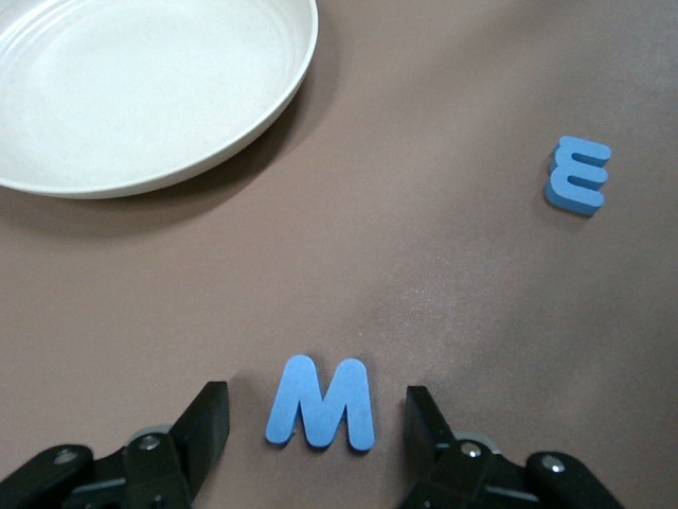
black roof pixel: not in frame
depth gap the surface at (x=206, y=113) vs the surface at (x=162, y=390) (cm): 5.7
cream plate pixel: (x=254, y=95)
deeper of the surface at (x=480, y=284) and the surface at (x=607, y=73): surface at (x=607, y=73)
